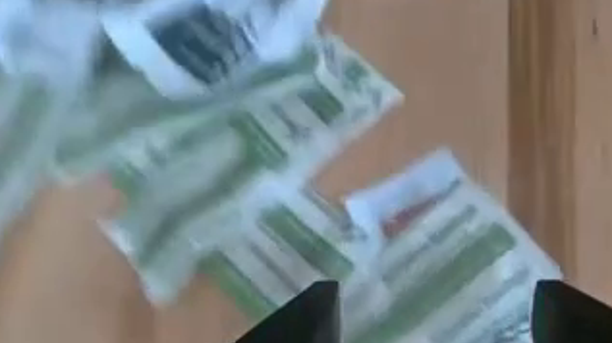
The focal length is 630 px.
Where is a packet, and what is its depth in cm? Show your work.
Location: (192, 180)
Edge pixels: (122, 251), (352, 52)
Size in pixels = √((352 - 122)² + (251 - 52)²) = 304 px
Physical size ≈ 8.4 cm
Depth = focal length · physical size / size in pixels = 630 · 8.4 / 304 = 17.4 cm
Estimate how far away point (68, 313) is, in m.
0.165
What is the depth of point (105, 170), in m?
0.177
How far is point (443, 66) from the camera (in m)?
0.176
